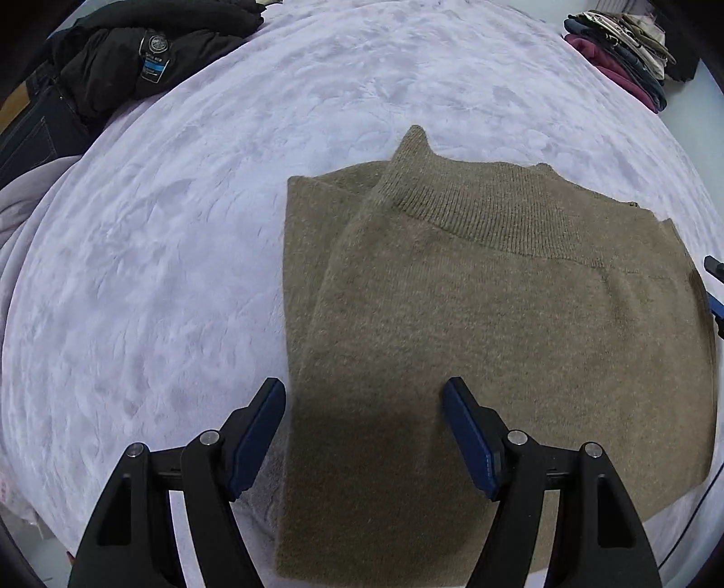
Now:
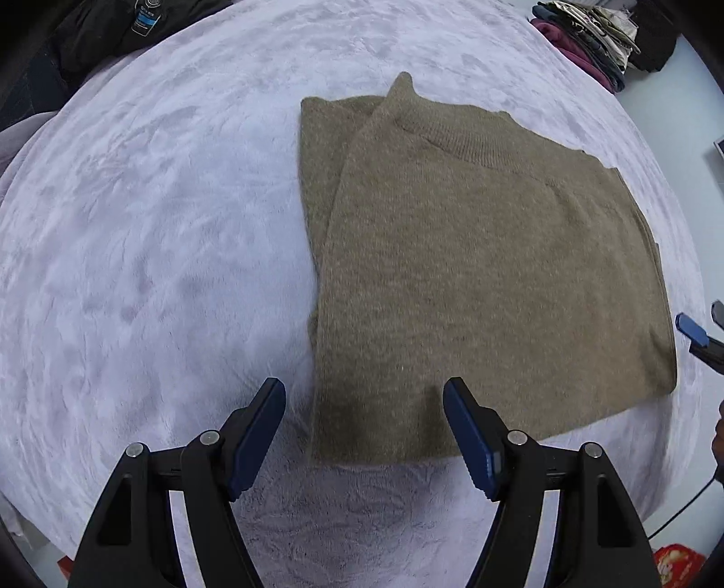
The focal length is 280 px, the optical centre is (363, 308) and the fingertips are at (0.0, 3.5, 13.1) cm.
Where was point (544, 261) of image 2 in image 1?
[573, 386]
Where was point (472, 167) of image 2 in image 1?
[499, 257]
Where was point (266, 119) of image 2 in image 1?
[256, 201]
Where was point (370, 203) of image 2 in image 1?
[352, 334]
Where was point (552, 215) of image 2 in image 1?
[596, 313]
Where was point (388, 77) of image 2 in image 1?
[401, 129]
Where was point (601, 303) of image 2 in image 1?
[637, 420]
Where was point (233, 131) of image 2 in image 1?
[221, 217]
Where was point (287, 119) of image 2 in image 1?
[277, 200]
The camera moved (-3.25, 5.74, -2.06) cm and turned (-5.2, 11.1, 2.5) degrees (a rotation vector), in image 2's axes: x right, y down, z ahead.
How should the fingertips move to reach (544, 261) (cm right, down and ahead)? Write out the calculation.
Same point in image 1: (573, 386)
Lens distortion: too large to triangulate
Depth by eye ≈ 15.9 cm
Right of the camera ≈ 12.3 cm
Down from the camera ≈ -3.2 cm
From the fingertips = (right, down, depth) − fingertips = (12.3, -3.2, 15.9) − (0.0, 3.5, 13.1) = (12.3, -6.7, 2.8) cm
Between the fingers? no
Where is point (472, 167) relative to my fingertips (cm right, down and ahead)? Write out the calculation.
Same point in image 1: (499, 257)
Lens distortion: too large to triangulate
Depth by eye ≈ 16.6 cm
Right of the camera ≈ 7.6 cm
Down from the camera ≈ -9.8 cm
From the fingertips = (right, down, depth) − fingertips = (7.6, -9.8, 16.6) − (0.0, 3.5, 13.1) = (7.6, -13.3, 3.5) cm
Between the fingers? no
